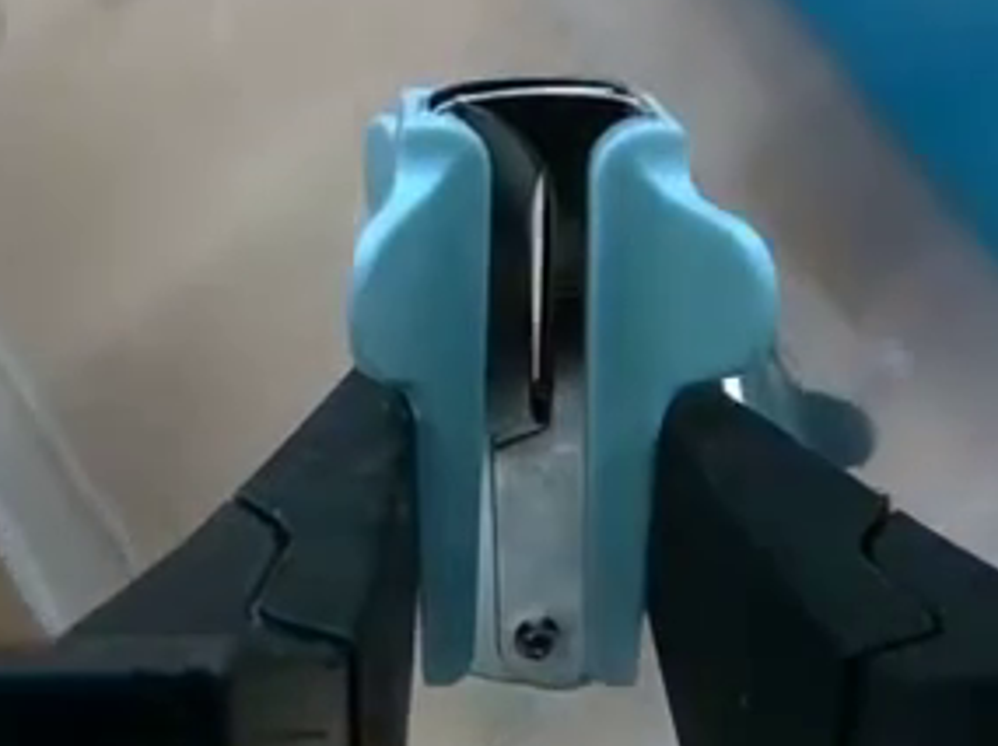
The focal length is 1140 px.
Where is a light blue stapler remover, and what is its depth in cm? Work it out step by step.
Position in the image: (562, 281)
Edges: (512, 81), (639, 651)
Span in pixels = √((639 − 512)² + (651 − 81)²) = 584 px
Physical span ≈ 4.9 cm
Distance from the camera = focal length × physical span ÷ span in pixels = 1140 × 4.9 ÷ 584 = 9.6 cm
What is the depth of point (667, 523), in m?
0.088
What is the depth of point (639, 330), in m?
0.089
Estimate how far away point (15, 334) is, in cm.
18.3
